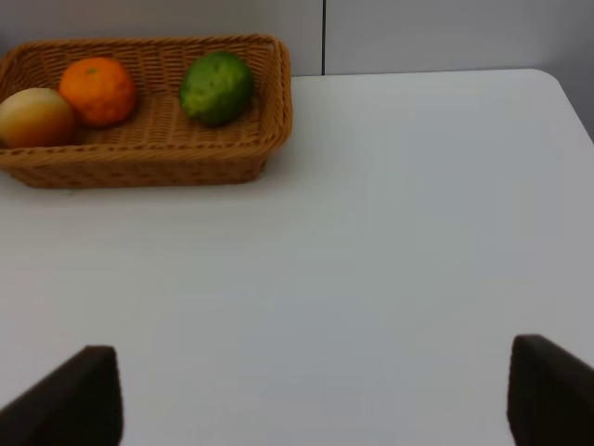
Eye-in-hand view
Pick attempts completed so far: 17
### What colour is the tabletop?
The tabletop is white.

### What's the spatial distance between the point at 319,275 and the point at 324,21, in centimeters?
32.3 centimeters

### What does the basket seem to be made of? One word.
Wicker

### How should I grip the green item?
Gently, around its sides

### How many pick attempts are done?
17 pick attempts

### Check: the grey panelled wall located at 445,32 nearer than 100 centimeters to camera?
Yes

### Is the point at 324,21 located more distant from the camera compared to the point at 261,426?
Yes

